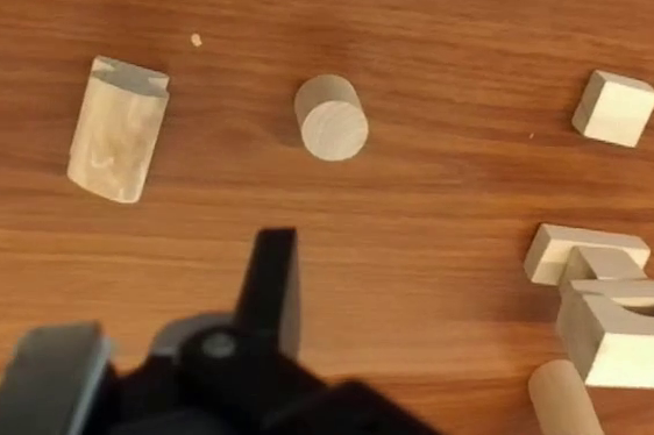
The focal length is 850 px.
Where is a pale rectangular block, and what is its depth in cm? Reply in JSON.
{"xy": [619, 100], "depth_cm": 40.1}
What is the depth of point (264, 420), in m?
0.097
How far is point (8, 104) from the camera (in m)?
0.361
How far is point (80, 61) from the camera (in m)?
0.359
